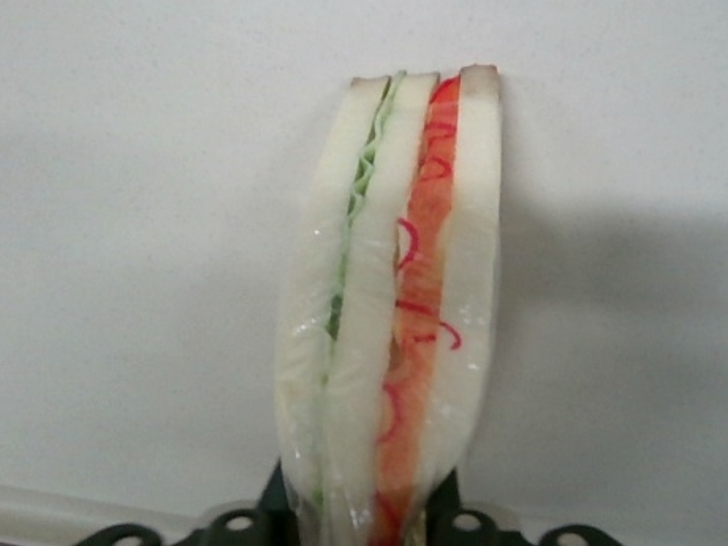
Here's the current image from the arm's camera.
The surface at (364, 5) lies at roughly 18.7 cm from the camera.
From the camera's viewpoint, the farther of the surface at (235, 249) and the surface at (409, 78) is the surface at (235, 249).
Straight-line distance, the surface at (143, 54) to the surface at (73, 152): 4.3 cm.
